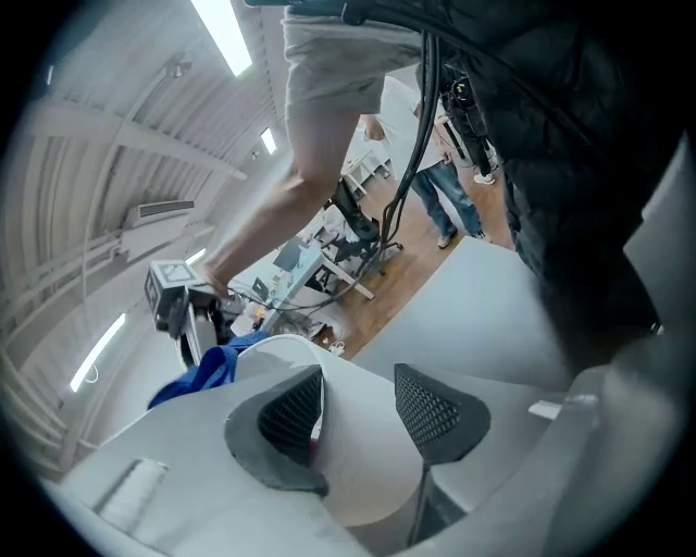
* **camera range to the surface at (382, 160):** 4.11 m.
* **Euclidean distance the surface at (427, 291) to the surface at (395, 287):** 1.14 m.
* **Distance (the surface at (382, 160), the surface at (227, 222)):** 4.64 m.
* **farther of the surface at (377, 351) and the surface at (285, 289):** The surface at (285, 289).
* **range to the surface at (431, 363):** 0.33 m.
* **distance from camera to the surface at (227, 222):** 3.66 m.
